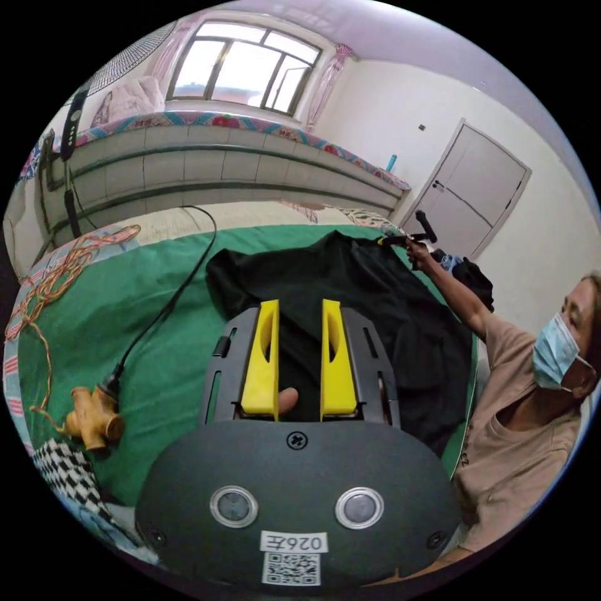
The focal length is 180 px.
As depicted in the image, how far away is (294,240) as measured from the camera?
1.374 ft

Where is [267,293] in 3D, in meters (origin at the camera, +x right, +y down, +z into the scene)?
(-0.063, -0.021, 0.289)

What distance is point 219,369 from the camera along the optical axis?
2.89 inches

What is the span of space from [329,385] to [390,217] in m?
2.749

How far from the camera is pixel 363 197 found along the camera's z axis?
1584 millimetres

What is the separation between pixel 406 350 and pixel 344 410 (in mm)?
315

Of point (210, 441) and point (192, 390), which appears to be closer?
point (210, 441)

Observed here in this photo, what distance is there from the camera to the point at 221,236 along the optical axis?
34.0 centimetres

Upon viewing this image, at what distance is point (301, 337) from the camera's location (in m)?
0.252

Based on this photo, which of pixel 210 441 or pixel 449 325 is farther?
pixel 449 325

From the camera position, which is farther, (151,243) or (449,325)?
(449,325)

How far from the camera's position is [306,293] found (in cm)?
31.5

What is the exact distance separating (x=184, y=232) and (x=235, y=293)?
240 mm

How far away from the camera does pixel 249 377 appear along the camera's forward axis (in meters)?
0.072

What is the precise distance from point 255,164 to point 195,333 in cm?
103.2

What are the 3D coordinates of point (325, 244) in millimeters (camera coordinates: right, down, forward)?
(52, -150, 415)

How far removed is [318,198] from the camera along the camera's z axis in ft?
4.213

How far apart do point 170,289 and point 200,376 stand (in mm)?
146

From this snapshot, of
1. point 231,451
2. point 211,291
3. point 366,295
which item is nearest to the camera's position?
point 231,451

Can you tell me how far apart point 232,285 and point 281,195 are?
3.574 feet

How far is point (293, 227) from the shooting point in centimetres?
46.5

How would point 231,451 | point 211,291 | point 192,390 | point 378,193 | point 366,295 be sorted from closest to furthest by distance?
point 231,451 → point 192,390 → point 211,291 → point 366,295 → point 378,193

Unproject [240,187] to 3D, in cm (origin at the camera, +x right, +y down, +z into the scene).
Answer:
(-37.7, -69.3, 86.0)
